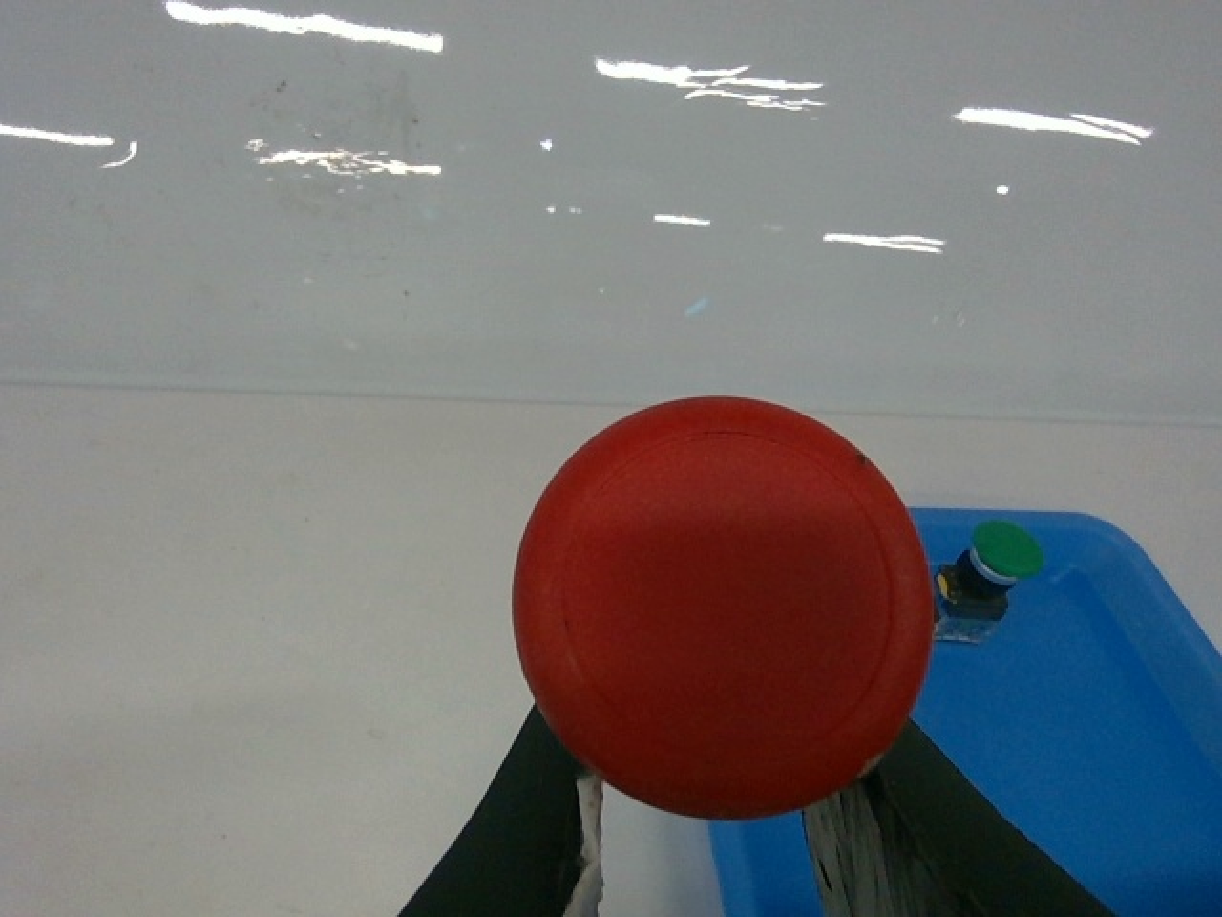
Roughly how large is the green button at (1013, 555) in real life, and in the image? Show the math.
Physical span ≈ 3.7 cm
Opposite edges: (981, 523), (1032, 574)
Apparent span = sqrt((1032 - 981)^2 + (574 - 523)^2) = 72 px
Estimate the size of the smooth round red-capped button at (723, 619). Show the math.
Physical span ≈ 3.6 cm
Opposite edges: (723, 398), (723, 816)
Apparent span = 816 - 398 = 418 px
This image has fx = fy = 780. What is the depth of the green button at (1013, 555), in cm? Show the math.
Depth = focal length * physical span / apparent span = 780 * 3.7 / 72 = 40.1 cm
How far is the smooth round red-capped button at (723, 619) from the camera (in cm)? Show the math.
Depth = focal length * physical span / apparent span = 780 * 3.6 / 418 = 6.7 cm
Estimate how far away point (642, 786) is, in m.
0.06
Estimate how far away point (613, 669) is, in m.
0.06
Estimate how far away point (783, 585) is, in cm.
6.7
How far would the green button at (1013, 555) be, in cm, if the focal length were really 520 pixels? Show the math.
Depth = focal length * physical span / apparent span = 520 * 3.7 / 72 = 26.7 cm
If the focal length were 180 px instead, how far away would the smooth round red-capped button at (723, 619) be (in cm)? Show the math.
Depth = focal length * physical span / apparent span = 180 * 3.6 / 418 = 1.6 cm
